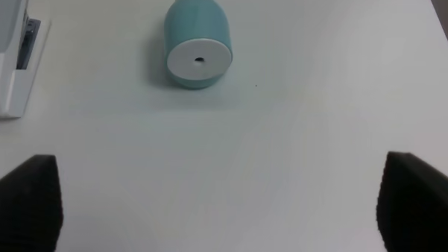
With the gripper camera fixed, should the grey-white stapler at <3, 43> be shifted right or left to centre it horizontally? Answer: Right.
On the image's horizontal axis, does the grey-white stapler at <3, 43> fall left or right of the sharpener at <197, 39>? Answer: Left.
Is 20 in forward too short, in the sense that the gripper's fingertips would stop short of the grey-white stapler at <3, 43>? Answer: No.
